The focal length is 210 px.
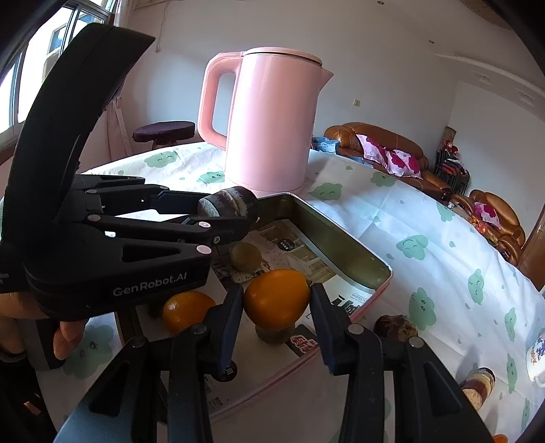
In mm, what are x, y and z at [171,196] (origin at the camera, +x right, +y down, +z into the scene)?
(-78, -29, 142)

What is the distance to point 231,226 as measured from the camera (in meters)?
0.137

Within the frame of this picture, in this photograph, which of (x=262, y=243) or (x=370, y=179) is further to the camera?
(x=370, y=179)

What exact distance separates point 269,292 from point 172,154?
0.371m

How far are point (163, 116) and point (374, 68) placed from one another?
277.5cm

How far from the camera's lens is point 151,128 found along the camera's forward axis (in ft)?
4.982

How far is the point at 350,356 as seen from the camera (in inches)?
2.56

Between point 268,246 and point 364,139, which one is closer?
point 268,246

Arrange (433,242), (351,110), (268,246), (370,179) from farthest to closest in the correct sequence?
(351,110), (370,179), (433,242), (268,246)

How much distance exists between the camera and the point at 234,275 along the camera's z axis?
0.188 meters

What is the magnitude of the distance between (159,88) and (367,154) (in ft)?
7.843

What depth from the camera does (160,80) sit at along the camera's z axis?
1.508 metres

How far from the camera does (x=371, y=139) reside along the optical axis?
2.161 metres

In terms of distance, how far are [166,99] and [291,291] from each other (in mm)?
2445

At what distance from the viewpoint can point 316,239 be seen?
229 mm

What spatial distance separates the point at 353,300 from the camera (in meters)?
0.178

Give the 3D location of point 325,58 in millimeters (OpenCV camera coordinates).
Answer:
(611, -2125, 1791)

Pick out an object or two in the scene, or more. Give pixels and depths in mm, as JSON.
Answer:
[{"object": "tray", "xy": [337, 248], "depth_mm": 207}]
